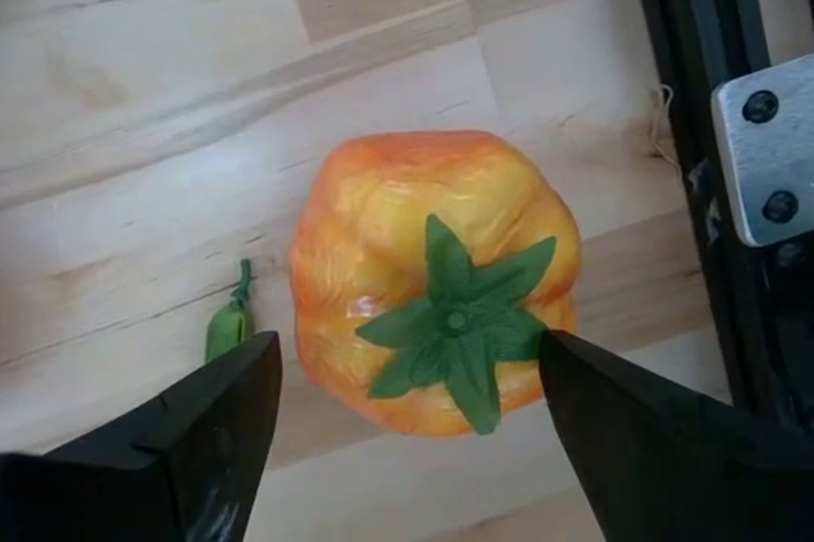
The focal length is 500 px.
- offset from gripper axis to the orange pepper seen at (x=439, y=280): Right 0.4 cm / up 1.7 cm
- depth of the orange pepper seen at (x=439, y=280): 10.4 cm
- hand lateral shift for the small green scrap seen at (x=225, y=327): Left 5.7 cm
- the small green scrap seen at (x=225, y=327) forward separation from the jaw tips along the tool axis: 5.0 cm
